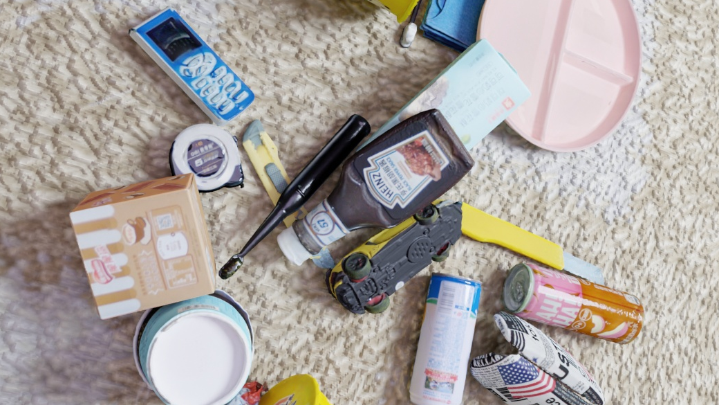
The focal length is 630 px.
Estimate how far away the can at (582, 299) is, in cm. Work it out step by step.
Edge pixels: (504, 284), (643, 324)
Real size ≈ 15.7 cm
Apparent size = sqrt((643 - 504)^2 + (324 - 284)^2) = 145 px
Distance = focal length * real size / apparent size = 630 * 15.7 / 145 = 68.2 cm
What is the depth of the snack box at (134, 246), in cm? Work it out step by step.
Edge pixels: (81, 257), (207, 227)
Real size ≈ 11.1 cm
Apparent size = sqrt((207 - 81)^2 + (257 - 227)^2) = 130 px
Distance = focal length * real size / apparent size = 630 * 11.1 / 130 = 53.8 cm
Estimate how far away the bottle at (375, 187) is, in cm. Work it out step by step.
Edge pixels: (281, 251), (457, 135)
Real size ≈ 19.9 cm
Apparent size = sqrt((457 - 281)^2 + (251 - 135)^2) = 211 px
Distance = focal length * real size / apparent size = 630 * 19.9 / 211 = 59.4 cm
